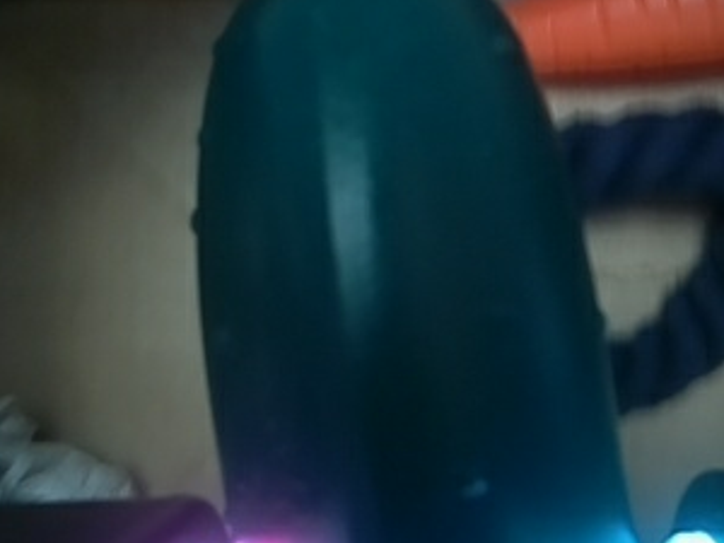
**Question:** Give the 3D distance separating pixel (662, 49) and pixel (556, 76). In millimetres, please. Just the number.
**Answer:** 21

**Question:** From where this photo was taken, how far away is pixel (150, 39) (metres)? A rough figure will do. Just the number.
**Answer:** 0.17

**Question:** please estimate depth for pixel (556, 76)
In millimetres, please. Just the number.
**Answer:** 156

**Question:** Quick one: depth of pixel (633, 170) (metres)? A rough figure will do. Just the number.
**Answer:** 0.14

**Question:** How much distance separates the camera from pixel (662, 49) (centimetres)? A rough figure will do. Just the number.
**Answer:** 15

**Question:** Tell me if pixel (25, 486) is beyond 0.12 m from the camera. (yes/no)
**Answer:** Yes.

